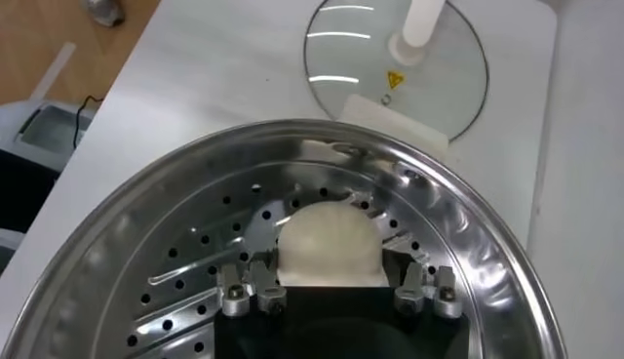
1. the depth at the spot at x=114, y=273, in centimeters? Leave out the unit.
20.8
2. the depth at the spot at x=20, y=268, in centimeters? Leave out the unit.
35.6
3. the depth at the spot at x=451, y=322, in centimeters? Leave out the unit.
14.5
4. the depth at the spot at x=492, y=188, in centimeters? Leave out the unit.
44.3
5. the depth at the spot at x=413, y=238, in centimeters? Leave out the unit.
25.6
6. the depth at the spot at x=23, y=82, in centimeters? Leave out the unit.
116.9
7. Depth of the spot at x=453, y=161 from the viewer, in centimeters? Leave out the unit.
44.9
